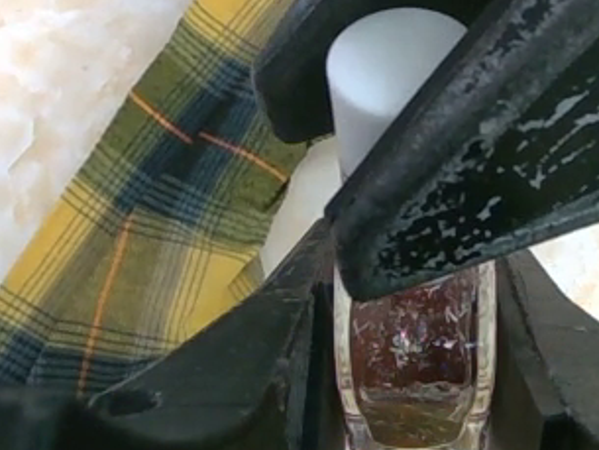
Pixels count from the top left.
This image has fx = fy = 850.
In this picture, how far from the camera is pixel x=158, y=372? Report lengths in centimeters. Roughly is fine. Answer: ~9 cm
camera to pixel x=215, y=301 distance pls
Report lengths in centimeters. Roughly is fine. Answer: ~34 cm
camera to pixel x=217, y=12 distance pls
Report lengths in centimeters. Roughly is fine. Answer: ~36 cm
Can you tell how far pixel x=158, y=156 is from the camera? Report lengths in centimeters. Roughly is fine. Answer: ~35 cm
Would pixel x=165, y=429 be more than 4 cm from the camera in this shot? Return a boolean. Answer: True
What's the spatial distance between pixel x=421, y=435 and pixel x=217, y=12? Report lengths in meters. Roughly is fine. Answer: ~0.28 m
